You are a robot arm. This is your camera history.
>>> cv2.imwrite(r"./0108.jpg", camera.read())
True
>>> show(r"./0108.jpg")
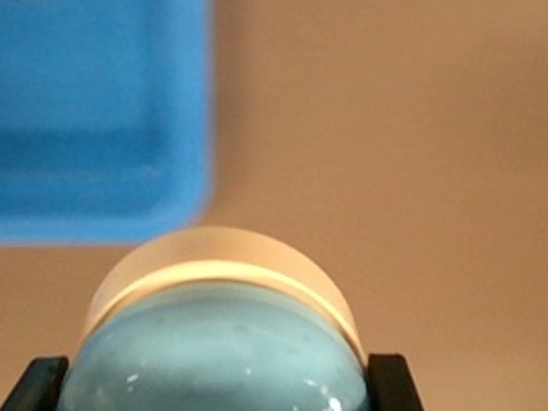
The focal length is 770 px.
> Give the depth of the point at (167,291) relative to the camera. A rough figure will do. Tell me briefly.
Roughly 137 millimetres from the viewpoint.
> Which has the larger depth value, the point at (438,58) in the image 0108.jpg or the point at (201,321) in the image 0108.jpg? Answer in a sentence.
I think the point at (438,58) in the image 0108.jpg.
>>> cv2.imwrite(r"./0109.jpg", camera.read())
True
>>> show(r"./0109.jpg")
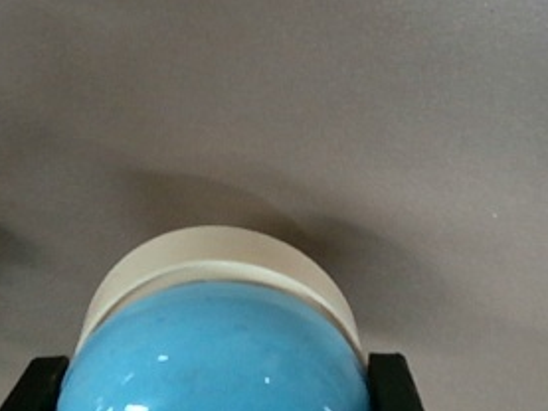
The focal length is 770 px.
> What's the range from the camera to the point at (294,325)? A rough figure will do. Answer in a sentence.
I'd estimate 133 millimetres.
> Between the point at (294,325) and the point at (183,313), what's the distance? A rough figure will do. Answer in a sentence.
The distance is about 19 millimetres.
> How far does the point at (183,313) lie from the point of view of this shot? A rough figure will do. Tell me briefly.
Depth: 132 millimetres.
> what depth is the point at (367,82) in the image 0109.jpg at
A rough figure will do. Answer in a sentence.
The camera is 158 millimetres from the point at (367,82) in the image 0109.jpg.
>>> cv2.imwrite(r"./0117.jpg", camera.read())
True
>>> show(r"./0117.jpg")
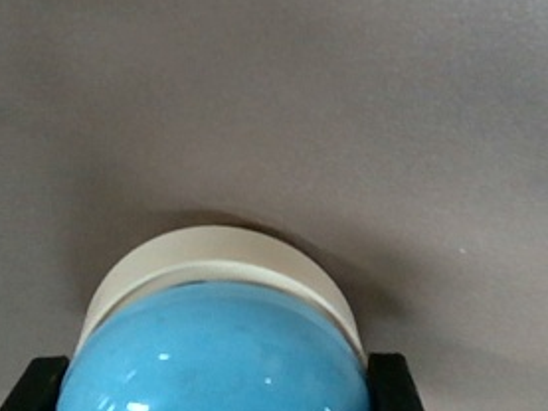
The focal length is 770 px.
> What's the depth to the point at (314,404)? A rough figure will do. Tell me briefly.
128 millimetres or so.
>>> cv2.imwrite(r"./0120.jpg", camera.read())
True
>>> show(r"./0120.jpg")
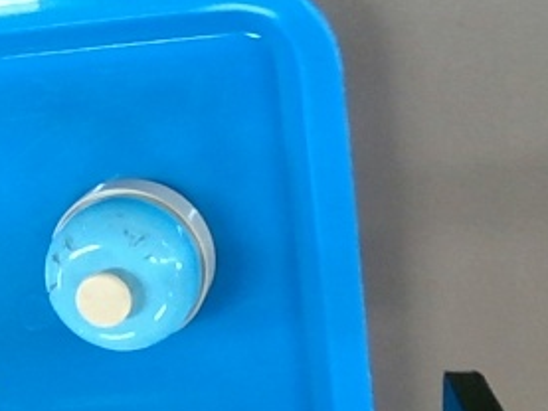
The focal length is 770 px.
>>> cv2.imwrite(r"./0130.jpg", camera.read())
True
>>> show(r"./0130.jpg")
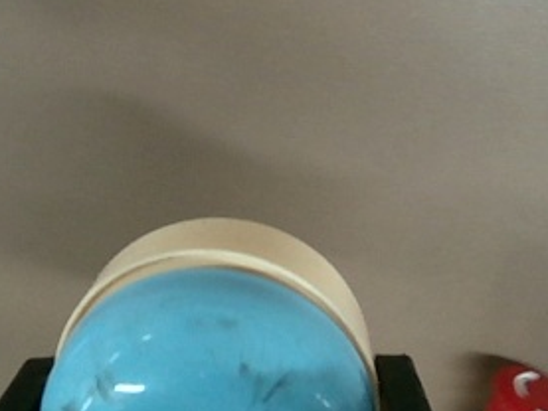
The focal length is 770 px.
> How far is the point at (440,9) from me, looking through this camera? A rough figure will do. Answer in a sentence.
The depth is 236 millimetres.
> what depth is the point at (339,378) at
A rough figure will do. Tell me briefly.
Maybe 128 millimetres.
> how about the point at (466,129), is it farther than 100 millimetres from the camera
yes
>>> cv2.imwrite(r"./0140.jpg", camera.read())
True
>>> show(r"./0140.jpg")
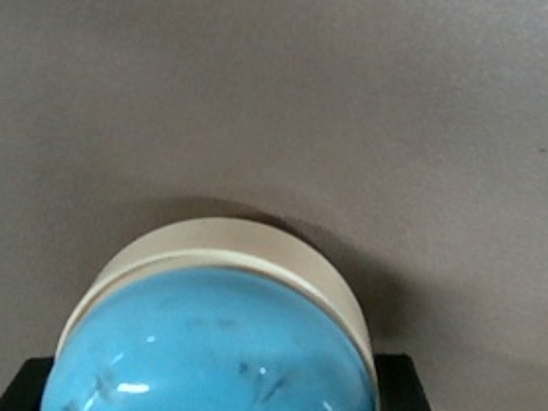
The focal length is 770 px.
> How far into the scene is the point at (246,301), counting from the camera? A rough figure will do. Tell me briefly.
Roughly 126 millimetres from the viewpoint.
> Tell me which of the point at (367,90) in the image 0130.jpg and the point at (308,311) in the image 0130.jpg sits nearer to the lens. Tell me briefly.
Going with the point at (308,311) in the image 0130.jpg.
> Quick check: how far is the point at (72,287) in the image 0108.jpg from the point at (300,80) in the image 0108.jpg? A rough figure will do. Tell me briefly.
About 176 millimetres apart.
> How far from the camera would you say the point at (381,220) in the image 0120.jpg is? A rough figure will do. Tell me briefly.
Estimated at 300 millimetres.
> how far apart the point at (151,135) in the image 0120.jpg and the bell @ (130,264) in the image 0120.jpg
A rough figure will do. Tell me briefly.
Best guess: 53 millimetres.
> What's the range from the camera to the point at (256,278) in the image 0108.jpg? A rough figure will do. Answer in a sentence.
Its depth is about 141 millimetres.
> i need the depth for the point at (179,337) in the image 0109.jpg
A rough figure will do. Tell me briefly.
Roughly 129 millimetres.
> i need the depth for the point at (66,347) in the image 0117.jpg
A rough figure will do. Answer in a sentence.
I'd estimate 165 millimetres.
